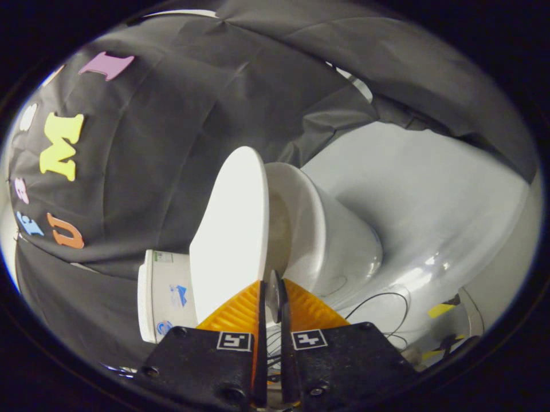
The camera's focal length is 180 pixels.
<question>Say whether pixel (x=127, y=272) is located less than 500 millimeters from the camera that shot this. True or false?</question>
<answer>false</answer>
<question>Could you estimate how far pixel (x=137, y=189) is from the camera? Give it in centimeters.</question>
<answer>79.1</answer>
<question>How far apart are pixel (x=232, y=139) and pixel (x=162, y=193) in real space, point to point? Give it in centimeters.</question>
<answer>51.4</answer>
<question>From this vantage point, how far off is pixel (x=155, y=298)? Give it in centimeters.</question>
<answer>36.6</answer>
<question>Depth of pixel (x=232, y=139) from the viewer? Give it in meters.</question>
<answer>0.874</answer>
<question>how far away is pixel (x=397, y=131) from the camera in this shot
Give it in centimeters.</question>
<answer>57.7</answer>
